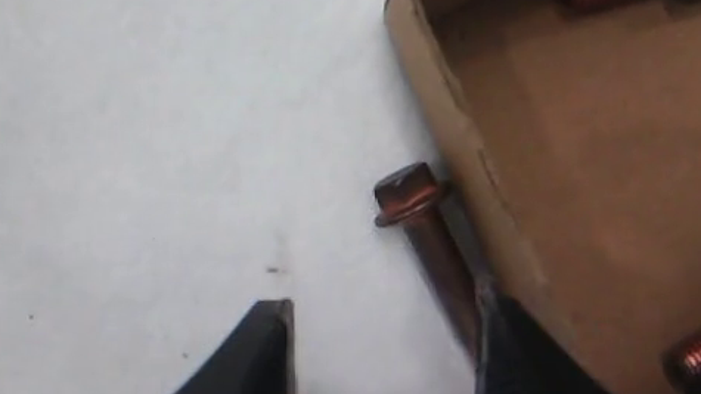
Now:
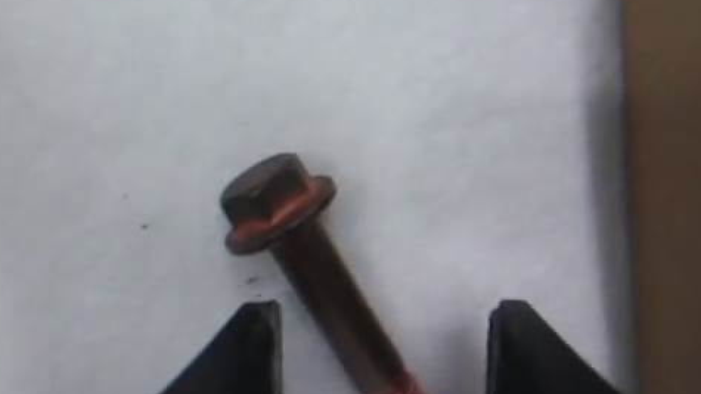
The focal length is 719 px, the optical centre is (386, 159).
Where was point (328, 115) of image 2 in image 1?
[298, 217]
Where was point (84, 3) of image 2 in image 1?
[110, 194]
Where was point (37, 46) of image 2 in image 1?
[86, 233]
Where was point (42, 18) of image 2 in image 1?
[84, 214]
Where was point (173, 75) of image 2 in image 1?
[182, 224]
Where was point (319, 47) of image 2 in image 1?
[277, 171]
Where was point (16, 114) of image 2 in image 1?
[84, 285]
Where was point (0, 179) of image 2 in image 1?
[84, 334]
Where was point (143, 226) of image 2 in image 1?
[191, 339]
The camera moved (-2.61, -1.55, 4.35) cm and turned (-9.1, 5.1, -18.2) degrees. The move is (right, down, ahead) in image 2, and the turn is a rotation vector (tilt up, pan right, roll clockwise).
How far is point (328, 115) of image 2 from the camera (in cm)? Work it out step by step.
Match in image 1: (298, 217)
Lens distortion: small
Corrected for the turn = (298, 217) rotated by (9.1, -5.1, 18.2) degrees = (237, 63)
Shift in x = 237 − 328 = -91 px
Pixels from centre = 237 − 386 = -149 px
Depth = (focal length × move right − pixels from centre × move ahead) / shift = (719 × (-2.61) − (-149) × 4.35) / (-91) = (-1876.59 − (-648.15)) / (-91) = -1228.44 / (-91) = 13.5 cm
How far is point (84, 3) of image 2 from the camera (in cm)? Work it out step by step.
Match in image 1: (110, 194)
Lens distortion: small
Corrected for the turn = (110, 194) rotated by (9.1, -5.1, 18.2) degrees = (52, -23)
Shift in x = 52 − 84 = -32 px
Pixels from centre = 52 − 386 = -334 px
Depth = (focal length × move right − pixels from centre × move ahead) / shift = (719 × (-2.61) − (-334) × 4.35) / (-32) = (-1876.59 − (-1452.9)) / (-32) = -423.69 / (-32) = 13.2 cm
